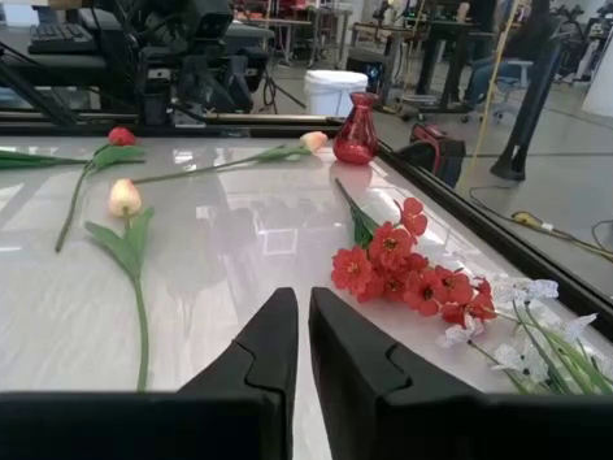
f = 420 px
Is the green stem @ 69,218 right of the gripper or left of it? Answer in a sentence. Horizontally, the green stem @ 69,218 is offset from the gripper to the left.
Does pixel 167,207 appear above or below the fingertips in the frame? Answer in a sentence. In the frame, pixel 167,207 is above the fingertips.
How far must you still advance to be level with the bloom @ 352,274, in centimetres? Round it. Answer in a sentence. The axial distance from the jaws to the bloom @ 352,274 is 21 centimetres.
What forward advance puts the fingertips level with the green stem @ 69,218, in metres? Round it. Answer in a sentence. Along the gripper's pointing direction, the green stem @ 69,218 lies ahead of the fingertips by 0.32 metres.
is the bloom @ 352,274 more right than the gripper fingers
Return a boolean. true
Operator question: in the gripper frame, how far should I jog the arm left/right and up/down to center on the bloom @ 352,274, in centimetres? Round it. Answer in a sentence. To line the gripper up with the bloom @ 352,274 in its own frame, it should move 6 centimetres to the right and 9 centimetres down.
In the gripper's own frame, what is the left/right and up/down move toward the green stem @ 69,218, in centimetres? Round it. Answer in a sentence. Aligning the claw with the green stem @ 69,218 in the gripper's frame takes 22 centimetres to the left and 8 centimetres down.
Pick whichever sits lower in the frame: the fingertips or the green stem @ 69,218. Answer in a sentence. In the frame, the fingertips appear lower than the green stem @ 69,218.
